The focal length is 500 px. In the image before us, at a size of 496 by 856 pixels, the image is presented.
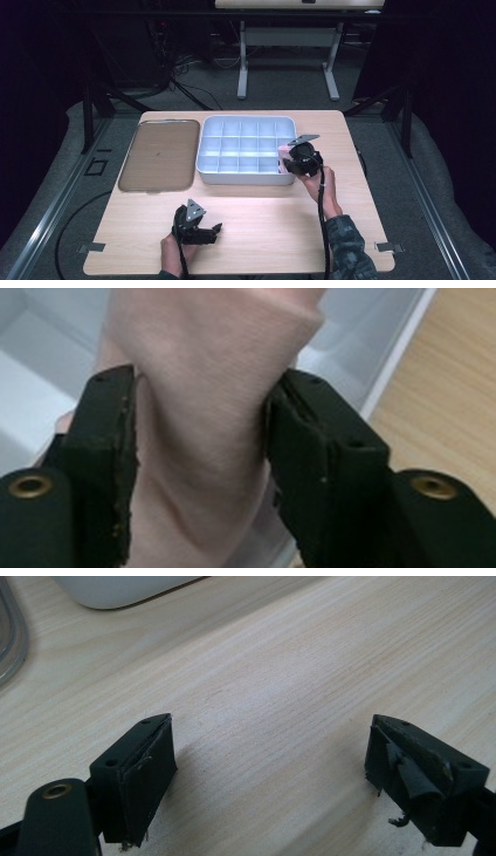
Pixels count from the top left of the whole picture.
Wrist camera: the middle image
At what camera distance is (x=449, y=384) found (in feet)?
0.793

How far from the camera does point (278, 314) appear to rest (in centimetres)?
8.4

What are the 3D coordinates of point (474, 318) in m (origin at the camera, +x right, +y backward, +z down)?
(0.110, -0.261, -0.055)

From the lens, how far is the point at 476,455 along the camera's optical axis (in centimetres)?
23.2

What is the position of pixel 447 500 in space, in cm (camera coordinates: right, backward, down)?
(2.5, -7.0, 0.9)

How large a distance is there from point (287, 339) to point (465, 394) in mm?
179

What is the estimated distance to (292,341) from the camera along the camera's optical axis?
0.088 metres

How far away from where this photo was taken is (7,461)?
0.173 m

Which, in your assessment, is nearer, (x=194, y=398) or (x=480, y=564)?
(x=480, y=564)

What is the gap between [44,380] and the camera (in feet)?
0.613

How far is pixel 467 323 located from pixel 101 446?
23.5 centimetres

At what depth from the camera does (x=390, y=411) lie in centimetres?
22.7

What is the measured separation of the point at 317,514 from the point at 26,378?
0.487 ft

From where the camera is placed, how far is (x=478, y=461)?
0.231 m

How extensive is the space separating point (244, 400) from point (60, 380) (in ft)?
0.406

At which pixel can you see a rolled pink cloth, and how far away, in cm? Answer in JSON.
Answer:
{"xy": [226, 297], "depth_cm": 8.2}

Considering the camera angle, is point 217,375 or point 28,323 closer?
point 217,375

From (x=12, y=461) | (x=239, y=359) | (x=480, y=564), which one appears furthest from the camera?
(x=12, y=461)
